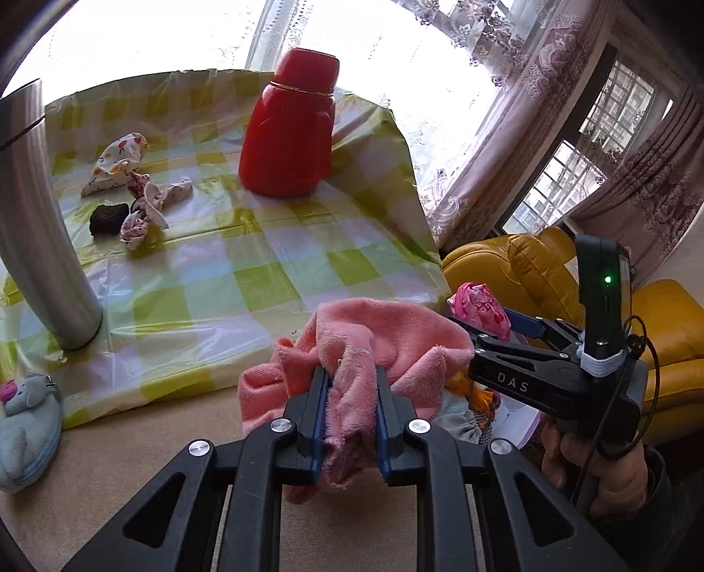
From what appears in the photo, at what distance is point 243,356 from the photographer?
0.191m

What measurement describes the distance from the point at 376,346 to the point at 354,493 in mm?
128

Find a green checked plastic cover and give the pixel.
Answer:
(247, 272)

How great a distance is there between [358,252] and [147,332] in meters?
0.265

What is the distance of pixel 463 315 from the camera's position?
0.691 feet

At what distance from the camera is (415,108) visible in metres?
0.764

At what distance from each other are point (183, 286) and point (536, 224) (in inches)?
88.98

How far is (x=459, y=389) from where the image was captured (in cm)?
35.6

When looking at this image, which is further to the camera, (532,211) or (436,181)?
(532,211)

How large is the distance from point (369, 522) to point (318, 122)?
0.420 meters

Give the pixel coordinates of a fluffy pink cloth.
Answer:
[374,335]

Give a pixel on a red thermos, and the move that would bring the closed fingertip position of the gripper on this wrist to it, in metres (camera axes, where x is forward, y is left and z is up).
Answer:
[288, 127], offset (0.162, 0.076, 0.264)

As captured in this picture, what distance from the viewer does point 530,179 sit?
1557mm

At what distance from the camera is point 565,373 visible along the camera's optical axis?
114 mm

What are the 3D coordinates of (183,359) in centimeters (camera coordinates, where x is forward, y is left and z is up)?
(17.8, 12.6, -4.3)

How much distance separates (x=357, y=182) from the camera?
0.420m

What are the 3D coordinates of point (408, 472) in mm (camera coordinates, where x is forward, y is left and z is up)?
(63, -17, -47)

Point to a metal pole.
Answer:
(35,228)

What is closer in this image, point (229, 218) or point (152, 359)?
point (152, 359)

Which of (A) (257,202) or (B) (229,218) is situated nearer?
(B) (229,218)

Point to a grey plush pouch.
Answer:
(27, 423)

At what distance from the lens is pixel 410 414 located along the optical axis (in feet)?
0.279
